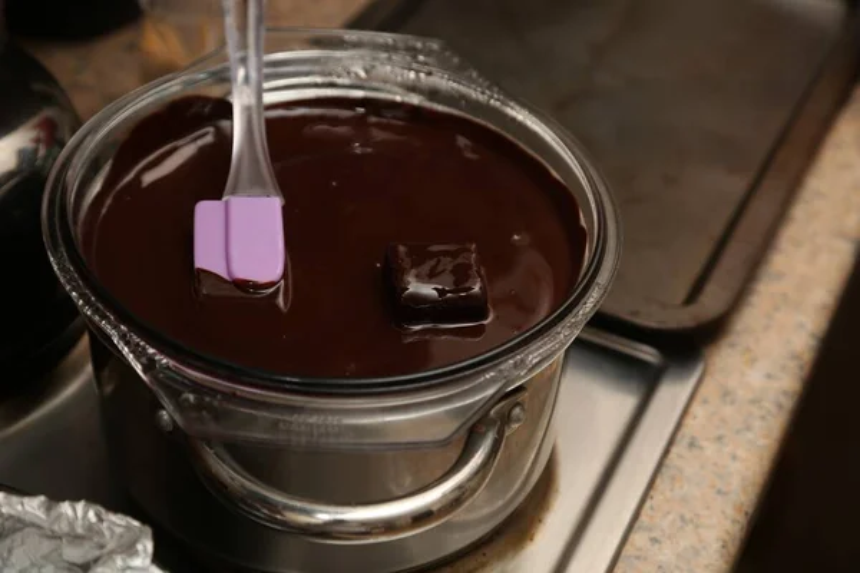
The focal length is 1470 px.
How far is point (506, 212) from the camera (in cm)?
69.8
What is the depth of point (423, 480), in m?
0.608
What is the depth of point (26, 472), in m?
0.674
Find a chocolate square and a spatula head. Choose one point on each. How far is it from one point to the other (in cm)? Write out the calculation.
Chocolate square: at (436, 284), depth ≈ 61.3 cm
Spatula head: at (241, 239), depth ≈ 63.5 cm
Difference in the image plane ≈ 8.7 cm
Depth difference = 63.5 - 61.3 = 2.2 cm
Total distance = √(difference in the image plane² + depth difference²) = √(8.7² + 2.2²) = 9.0 cm
